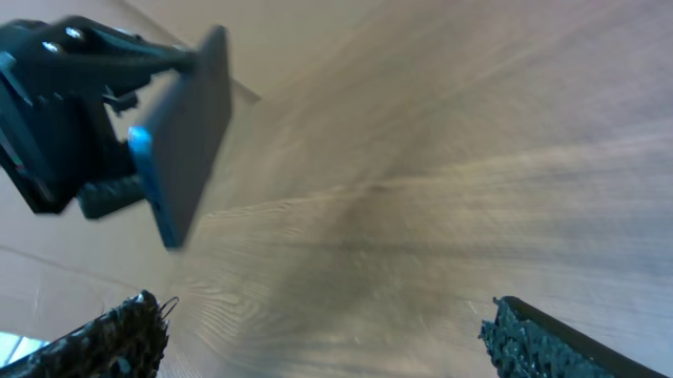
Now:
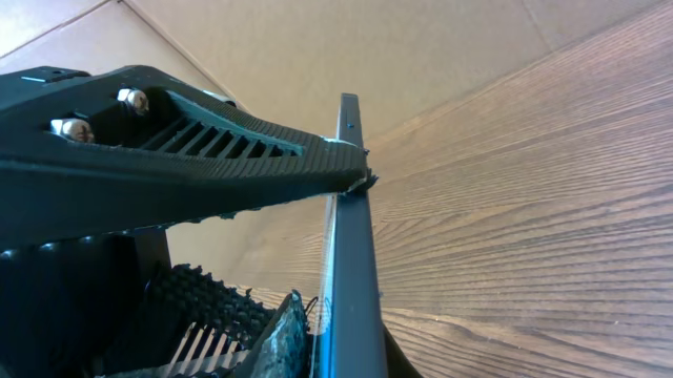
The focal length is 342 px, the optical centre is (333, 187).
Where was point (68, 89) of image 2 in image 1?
moved
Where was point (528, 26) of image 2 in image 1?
out of view
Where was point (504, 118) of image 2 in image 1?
[416, 15]
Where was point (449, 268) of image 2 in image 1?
[370, 147]
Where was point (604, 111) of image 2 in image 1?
out of view
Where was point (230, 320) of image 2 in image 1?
moved
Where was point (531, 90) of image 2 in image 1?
out of view
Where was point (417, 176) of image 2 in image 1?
[350, 81]
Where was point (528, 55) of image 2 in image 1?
out of view
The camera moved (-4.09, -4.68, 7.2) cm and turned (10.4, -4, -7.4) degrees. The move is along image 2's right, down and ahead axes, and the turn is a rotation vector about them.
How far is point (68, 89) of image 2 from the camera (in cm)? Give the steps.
Same point in image 1: it moved, so can't triangulate
Depth by eye: about 7.6 cm
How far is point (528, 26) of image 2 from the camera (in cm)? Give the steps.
Same point in image 1: out of view, so can't triangulate
Depth by eye: about 44.1 cm
